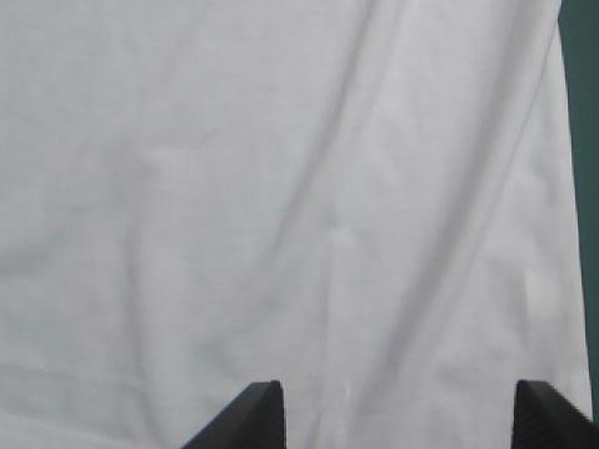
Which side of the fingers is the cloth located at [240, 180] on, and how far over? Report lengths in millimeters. 69 left
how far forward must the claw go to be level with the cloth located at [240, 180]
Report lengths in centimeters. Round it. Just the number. 17
